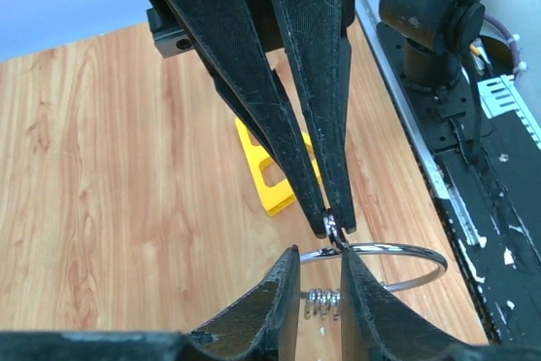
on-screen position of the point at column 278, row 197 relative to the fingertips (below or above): above
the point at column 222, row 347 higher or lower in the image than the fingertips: lower
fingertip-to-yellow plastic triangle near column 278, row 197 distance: 11.2 inches
